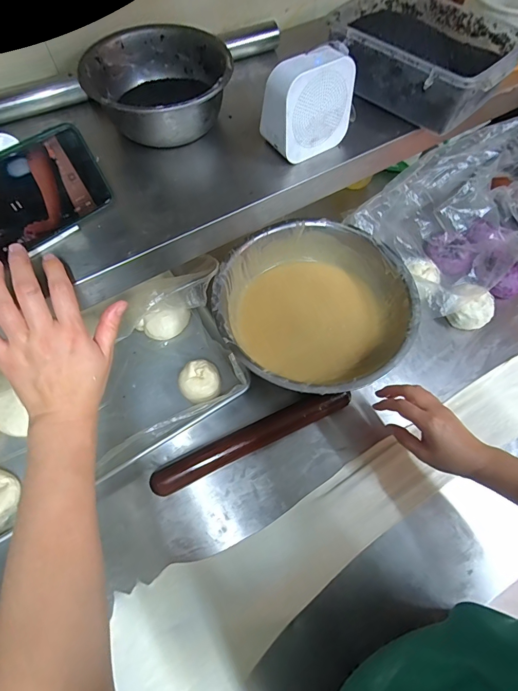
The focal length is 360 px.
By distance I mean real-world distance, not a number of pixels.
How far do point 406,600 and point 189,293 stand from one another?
0.528 meters

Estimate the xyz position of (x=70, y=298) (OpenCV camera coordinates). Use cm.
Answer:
(-16.8, -4.1, 32.3)

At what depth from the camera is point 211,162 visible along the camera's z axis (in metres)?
0.448

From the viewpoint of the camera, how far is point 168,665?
1.500 feet

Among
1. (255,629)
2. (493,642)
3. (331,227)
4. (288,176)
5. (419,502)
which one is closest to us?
(493,642)

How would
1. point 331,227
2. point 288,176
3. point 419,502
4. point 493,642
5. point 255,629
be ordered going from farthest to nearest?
point 331,227 > point 419,502 > point 255,629 > point 288,176 > point 493,642

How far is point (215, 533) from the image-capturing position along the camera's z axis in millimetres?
523

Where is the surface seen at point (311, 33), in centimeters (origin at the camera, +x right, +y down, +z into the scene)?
(6.9, -41.3, 48.0)

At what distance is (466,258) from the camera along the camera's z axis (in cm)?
68.3

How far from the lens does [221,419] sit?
59.6cm

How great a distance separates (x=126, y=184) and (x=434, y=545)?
0.626 metres

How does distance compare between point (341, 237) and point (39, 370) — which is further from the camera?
point (341, 237)

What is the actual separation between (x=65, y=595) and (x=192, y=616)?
0.955 feet

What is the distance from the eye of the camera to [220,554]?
498 millimetres

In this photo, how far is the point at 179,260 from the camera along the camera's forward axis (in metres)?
0.670

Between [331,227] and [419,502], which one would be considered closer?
[419,502]

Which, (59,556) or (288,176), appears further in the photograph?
(288,176)

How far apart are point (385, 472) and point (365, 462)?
31mm

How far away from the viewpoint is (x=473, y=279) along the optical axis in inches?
25.95

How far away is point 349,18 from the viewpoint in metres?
0.477

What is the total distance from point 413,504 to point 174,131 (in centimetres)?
58.3

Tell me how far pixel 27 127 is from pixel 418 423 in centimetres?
61.5

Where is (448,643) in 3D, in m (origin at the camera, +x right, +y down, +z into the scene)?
(0.149, 0.234, 0.284)
